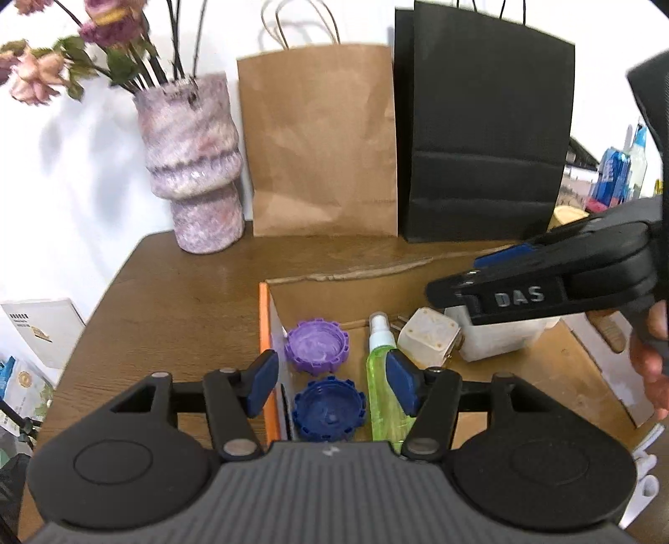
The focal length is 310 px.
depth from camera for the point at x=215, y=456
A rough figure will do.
0.06m
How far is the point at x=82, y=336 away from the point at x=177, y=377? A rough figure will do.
0.17m
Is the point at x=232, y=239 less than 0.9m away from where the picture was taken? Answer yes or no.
Yes
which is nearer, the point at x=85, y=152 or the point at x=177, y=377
The point at x=177, y=377
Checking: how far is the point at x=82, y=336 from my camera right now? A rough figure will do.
0.29m
